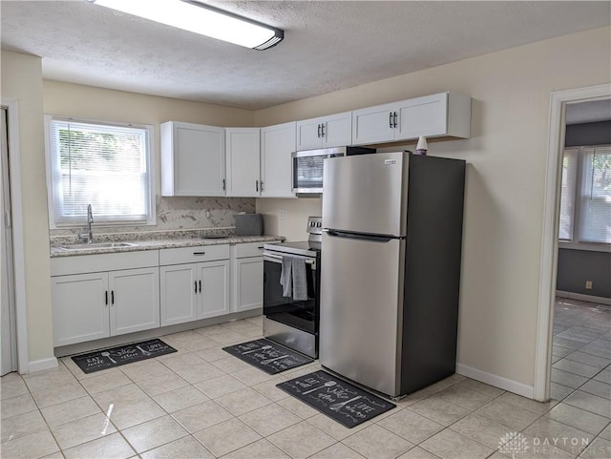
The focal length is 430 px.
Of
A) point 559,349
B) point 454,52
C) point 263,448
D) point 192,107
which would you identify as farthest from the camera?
point 192,107

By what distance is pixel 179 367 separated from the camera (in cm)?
344

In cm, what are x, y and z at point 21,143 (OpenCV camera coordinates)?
(-210, -64, 320)

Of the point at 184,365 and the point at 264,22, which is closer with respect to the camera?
the point at 264,22

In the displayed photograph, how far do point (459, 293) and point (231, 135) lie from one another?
9.62 feet

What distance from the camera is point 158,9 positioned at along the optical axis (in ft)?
7.38

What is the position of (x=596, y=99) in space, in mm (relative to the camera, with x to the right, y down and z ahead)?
(1790, -800, 2658)

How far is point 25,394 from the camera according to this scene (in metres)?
2.94

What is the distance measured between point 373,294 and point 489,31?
1.82 meters

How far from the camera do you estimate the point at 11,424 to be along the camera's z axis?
2.57 m

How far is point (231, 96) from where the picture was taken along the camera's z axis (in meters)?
4.61

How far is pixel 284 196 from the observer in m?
4.56

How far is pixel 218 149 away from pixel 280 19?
2415 mm

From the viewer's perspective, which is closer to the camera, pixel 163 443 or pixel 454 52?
pixel 163 443

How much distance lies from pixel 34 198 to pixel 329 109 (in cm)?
275

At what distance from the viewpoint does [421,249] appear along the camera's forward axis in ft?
9.65

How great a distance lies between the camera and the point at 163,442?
2398mm

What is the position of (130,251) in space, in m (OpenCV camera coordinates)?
(-1.56, 0.20, 3.86)

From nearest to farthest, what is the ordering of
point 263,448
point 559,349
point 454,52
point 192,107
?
point 263,448
point 454,52
point 559,349
point 192,107

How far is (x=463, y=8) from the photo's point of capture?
2.33 metres

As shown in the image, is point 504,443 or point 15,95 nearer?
point 504,443

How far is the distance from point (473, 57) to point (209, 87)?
7.82ft

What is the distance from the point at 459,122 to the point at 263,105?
102 inches
